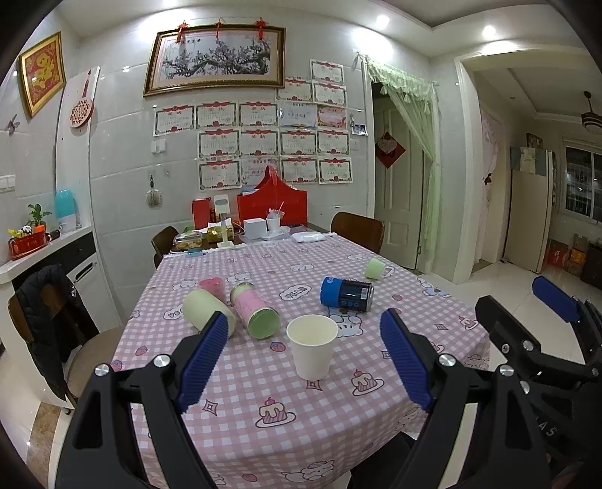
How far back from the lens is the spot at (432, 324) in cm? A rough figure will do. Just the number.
43
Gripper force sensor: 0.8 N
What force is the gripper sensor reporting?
The gripper sensor is reporting a force of 0.8 N.
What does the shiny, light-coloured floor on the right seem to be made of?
Glossy tiles
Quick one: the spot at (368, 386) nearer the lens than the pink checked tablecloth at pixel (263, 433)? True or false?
false
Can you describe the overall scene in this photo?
The photo shows a home dining area with a table covered by a pink and white checked cloth, with several cups and a blue and black cylinder on it. Rows of certificates and a large framed picture hang on the pale wall behind. Black gripper arms with blue pads reach in from the bottom and right edges.
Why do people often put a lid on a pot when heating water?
A lid traps heat and steam so the water boils faster.
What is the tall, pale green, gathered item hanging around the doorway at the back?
It is a curtain.
